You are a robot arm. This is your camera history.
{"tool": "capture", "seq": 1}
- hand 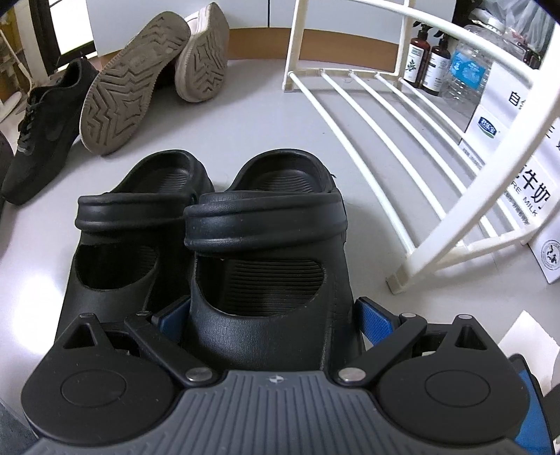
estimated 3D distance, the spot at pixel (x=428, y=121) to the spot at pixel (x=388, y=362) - 0.411 m
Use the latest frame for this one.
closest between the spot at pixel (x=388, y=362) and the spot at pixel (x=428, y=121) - the spot at pixel (x=388, y=362)
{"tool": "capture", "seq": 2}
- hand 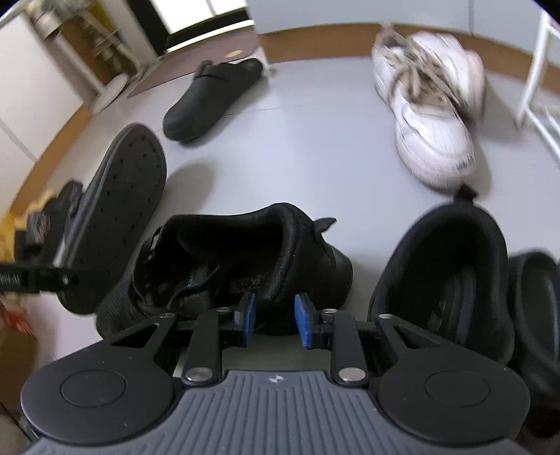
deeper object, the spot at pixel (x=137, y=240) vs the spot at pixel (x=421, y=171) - the spot at pixel (x=137, y=240)
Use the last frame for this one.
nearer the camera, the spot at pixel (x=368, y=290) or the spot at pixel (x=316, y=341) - the spot at pixel (x=316, y=341)
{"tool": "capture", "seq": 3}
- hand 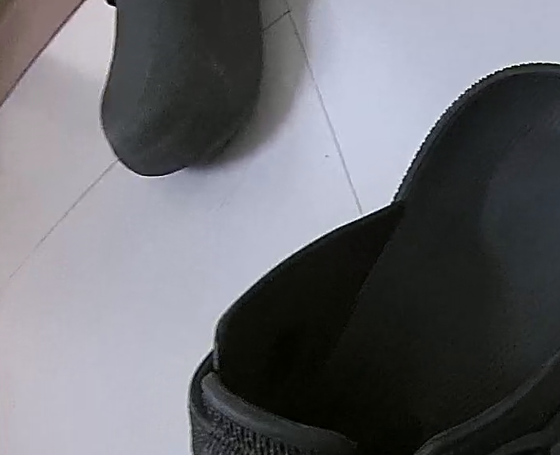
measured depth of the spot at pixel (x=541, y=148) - 0.176 m
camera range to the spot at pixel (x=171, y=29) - 0.313 m
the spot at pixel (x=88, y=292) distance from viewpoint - 0.401 m
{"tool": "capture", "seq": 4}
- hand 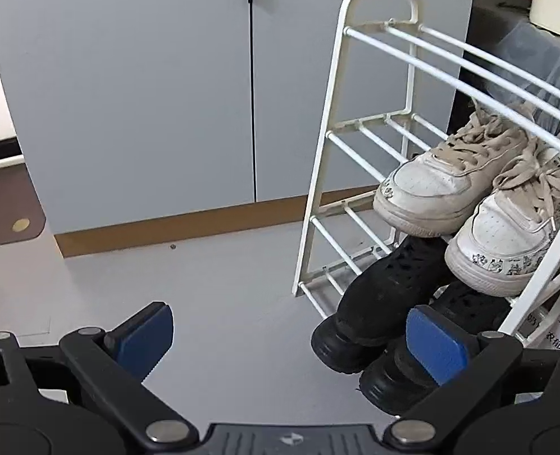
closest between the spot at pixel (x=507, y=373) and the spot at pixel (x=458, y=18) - the spot at pixel (x=507, y=373)
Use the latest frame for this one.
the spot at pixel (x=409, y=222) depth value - 0.440 m
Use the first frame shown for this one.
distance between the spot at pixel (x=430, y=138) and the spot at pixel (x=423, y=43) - 0.317 m
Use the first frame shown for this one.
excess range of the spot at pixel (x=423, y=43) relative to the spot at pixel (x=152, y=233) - 0.278 m
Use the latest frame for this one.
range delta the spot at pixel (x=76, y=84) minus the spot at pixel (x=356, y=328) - 0.157 m
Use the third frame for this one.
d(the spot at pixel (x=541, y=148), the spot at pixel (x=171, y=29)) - 0.215 m
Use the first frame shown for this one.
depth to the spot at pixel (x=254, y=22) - 0.458 m
